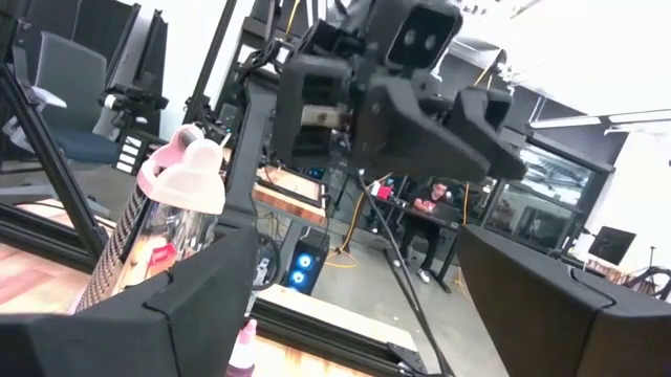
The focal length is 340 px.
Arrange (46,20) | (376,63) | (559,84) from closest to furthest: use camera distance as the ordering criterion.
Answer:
(376,63) < (46,20) < (559,84)

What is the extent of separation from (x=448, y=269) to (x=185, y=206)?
14.725 ft

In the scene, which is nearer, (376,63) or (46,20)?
(376,63)

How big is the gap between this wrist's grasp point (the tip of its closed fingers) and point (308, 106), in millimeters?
105

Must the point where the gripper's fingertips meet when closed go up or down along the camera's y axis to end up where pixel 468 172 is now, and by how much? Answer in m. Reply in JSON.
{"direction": "up", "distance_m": 0.025}

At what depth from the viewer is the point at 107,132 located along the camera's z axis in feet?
8.151

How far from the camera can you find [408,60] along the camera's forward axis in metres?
0.233

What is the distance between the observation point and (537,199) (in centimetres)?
451.1

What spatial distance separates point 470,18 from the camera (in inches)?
142.68

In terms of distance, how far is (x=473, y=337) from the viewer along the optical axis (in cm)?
293.0

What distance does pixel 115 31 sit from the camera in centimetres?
327.2

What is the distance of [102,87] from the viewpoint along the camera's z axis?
243.2 cm

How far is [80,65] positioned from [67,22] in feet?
3.659

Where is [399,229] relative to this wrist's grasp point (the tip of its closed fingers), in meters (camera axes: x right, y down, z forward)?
(0.840, 0.558, 4.253)

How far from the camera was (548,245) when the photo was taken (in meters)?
4.524

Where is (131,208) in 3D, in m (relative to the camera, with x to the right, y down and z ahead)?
(-0.209, 0.025, 0.349)

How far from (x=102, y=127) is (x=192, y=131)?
2.606 metres

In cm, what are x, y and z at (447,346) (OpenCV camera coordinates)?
(87.0, 123.8, 258.4)

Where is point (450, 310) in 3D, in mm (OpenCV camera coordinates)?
(1175, 1267, 3401)

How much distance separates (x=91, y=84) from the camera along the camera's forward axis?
7.676 feet

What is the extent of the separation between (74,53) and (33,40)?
21.4 centimetres

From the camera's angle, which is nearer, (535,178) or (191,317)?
(191,317)

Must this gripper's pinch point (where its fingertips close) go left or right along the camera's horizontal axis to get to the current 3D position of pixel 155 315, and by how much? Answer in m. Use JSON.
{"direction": "left", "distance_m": 0.041}

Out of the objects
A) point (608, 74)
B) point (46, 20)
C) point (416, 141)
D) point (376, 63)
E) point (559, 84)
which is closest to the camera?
point (416, 141)

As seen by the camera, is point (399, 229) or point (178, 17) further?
point (399, 229)

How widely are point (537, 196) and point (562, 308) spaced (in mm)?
5196

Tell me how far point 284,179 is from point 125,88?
87.9cm
